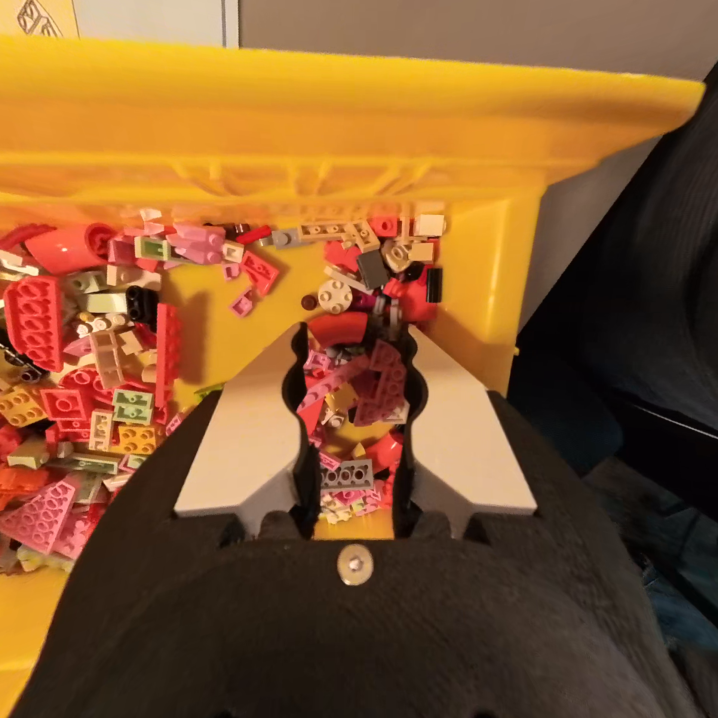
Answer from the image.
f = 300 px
### Judge whether point (223,333) lies more than 40 centimetres away from the camera. Yes or no?
No

### Which is nearest the camera out of point (647,486) and point (544,389)?
point (544,389)

### Point (203,710) — depth in cm? Just the number.
3.7

### Which one's further back, point (700,331) or point (359,226)?
point (700,331)

### How much is the distance from point (211,427) to point (544,389) in cm? Just the number.
35.1

### Based on this photo, what's the distance between point (700,331) and point (359,226) in cm? Just the number.
22.6

### Work out how far point (211,427) is from the camera's viewpoint. Measure in cm. Just the number.
8.0

